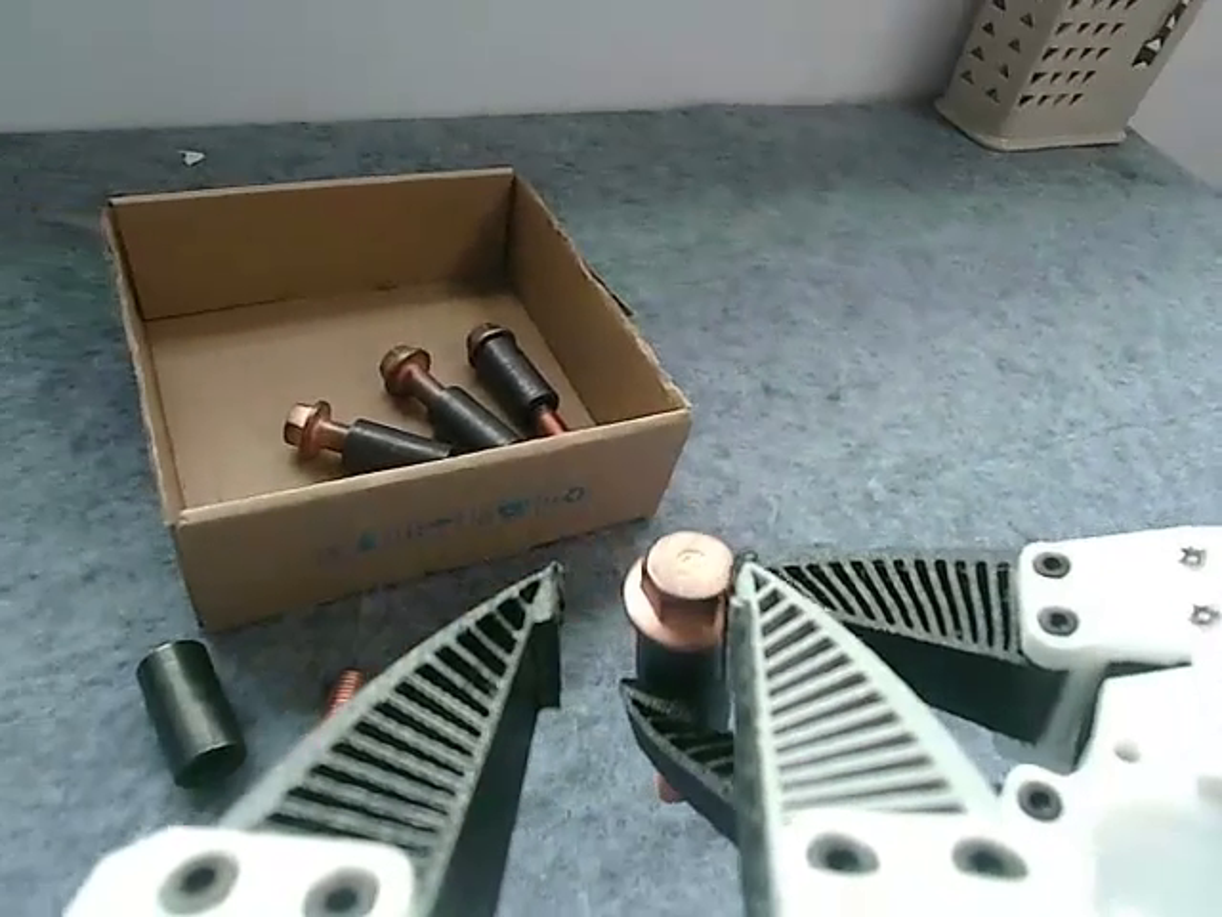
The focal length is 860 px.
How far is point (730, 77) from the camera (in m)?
0.54
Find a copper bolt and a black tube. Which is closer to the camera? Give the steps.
Copper bolt: pixel (312, 430), depth ≈ 28.6 cm
Black tube: pixel (188, 707), depth ≈ 21.9 cm
Depths: 21.9 < 28.6
Closer to the camera: black tube
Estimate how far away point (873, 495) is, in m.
0.34
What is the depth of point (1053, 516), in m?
0.35
